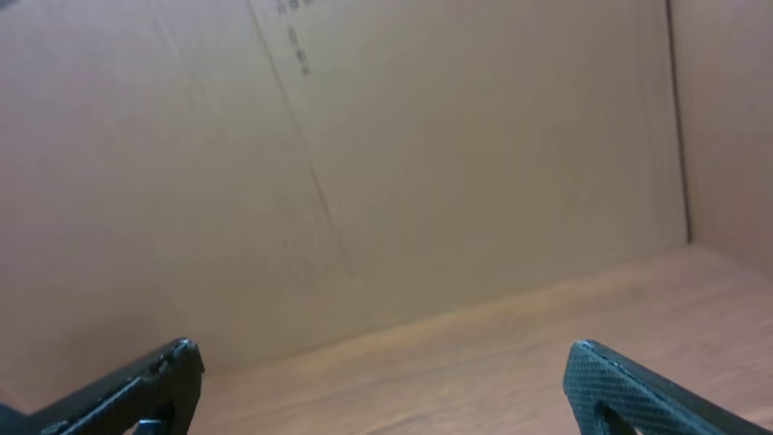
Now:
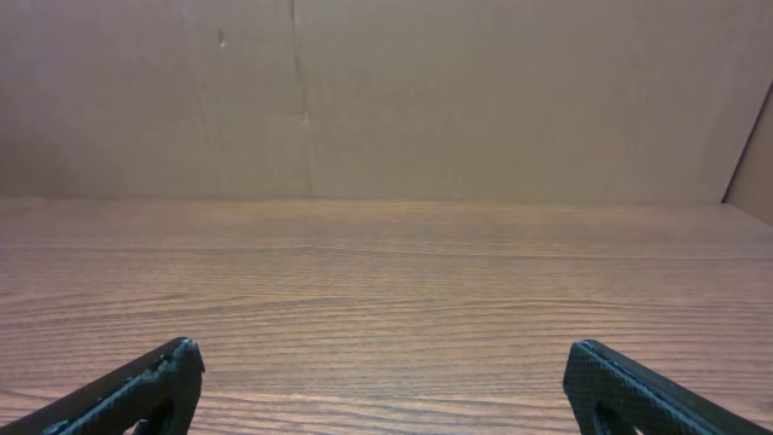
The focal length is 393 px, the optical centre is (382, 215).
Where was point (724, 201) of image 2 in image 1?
[689, 241]
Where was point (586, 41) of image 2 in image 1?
[533, 172]
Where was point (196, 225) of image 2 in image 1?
[300, 380]
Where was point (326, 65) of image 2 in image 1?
[360, 241]
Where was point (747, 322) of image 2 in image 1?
[705, 356]
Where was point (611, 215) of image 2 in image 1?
[602, 281]
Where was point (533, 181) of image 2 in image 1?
[534, 271]
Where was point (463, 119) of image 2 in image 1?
[466, 245]
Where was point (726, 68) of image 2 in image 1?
[640, 156]
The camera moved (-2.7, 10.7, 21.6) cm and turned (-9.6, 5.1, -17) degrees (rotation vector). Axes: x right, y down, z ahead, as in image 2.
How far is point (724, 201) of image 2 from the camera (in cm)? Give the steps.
Match in image 1: (689, 241)
Lens distortion: small
Without the rotation = (689, 241) rotated by (9.6, -5.1, 17) degrees = (623, 254)
Disparity in x = 623 − 724 = -101 px
Pixels from centre = 623 − 382 = 241 px
Depth = (focal length × move right − pixels from centre × move ahead) ÷ disparity = (393 × (-2.7) − 241 × 21.6) ÷ (-101) = (-1061.1 − 5205.6) ÷ (-101) = -6266.7 ÷ (-101) = 62.0 cm
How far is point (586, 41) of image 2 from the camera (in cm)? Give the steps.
Match in image 1: (533, 172)
Lens distortion: small
Without the rotation = (533, 172) rotated by (9.6, -5.1, 17) degrees = (513, 148)
Disparity in y = 148 − 41 = 107 px
Pixels from centre = 148 − 215 = -67 px
Depth = (focal length × move down − pixels from centre × move ahead) ÷ disparity = (393 × 10.7 − (-67) × 21.6) ÷ 107 = (4205.1 − (-1447.2)) ÷ 107 = 5652.3 ÷ 107 = 52.8 cm
